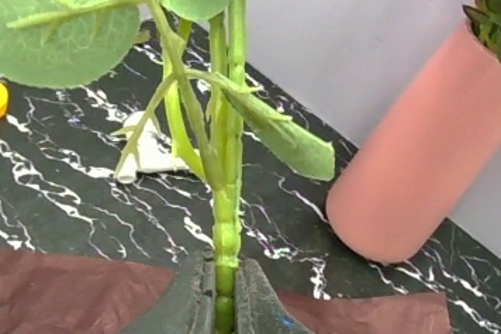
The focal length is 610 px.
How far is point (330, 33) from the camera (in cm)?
77.8
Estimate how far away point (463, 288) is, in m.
0.718
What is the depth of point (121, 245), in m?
0.605
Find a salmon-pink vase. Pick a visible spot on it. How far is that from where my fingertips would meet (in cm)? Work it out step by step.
Where the fingertips would meet: pixel (224, 269), depth: about 14.9 cm
Salmon-pink vase: pixel (441, 131), depth: about 57.2 cm
Forward = object depth - fingertip depth = 57.2 - 14.9 = 42.3 cm
Right of the fingertips: about 19.7 cm
Down from the fingertips: about -7.9 cm
Distance = sqrt(forward^2 + right^2 + down^2) = sqrt(42.3^2 + 19.7^2 + (-7.9)^2) = 47.3 cm
